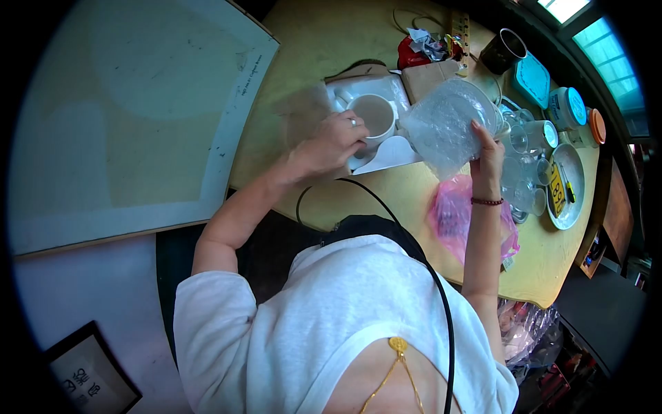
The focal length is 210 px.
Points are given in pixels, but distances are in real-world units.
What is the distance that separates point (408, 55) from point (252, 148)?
1.598ft

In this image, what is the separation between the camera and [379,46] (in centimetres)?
48.5

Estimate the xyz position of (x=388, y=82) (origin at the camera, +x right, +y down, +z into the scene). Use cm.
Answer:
(10.5, -23.4, 34.8)

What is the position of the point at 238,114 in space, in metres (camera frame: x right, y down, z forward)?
(-0.264, -0.254, 0.514)

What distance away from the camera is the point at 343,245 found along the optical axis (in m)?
0.37

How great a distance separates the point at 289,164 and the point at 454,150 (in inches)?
10.13

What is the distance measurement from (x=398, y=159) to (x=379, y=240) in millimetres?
140

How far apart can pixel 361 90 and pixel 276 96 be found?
12.18 inches

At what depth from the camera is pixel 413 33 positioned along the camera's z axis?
0.29 m

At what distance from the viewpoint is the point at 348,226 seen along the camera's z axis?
0.42 m

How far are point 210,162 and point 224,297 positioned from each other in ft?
1.43

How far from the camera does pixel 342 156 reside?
11.48 inches

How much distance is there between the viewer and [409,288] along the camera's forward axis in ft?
0.76

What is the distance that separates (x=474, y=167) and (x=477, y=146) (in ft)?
0.12

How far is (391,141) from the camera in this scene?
323mm

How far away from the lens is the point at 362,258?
0.24m

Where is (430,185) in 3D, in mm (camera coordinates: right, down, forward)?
(261, -51, 525)

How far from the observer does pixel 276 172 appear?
28.5cm
